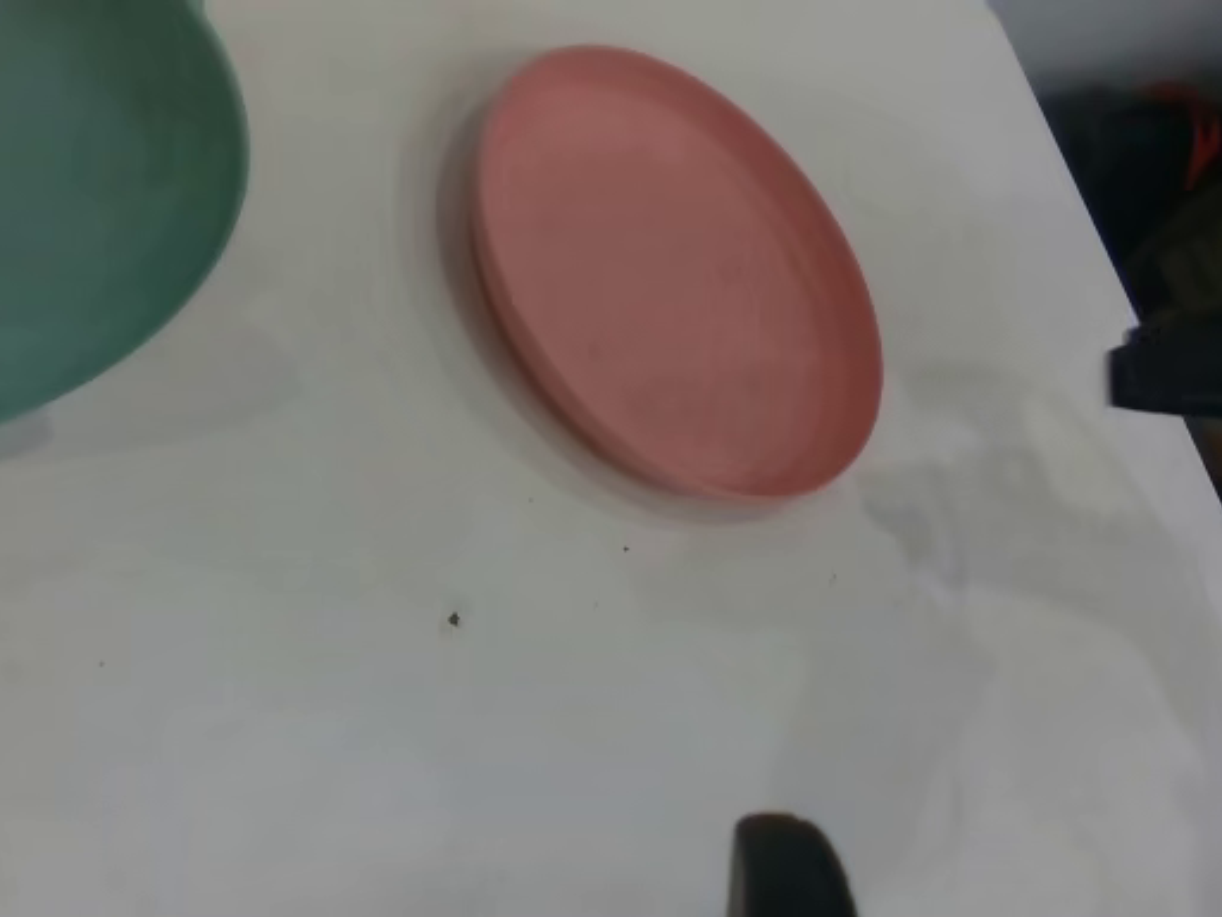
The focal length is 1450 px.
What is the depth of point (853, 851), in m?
0.526
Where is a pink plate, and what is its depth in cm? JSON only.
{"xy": [680, 291], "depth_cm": 58.8}
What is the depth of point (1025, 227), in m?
0.774
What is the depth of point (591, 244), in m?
0.568
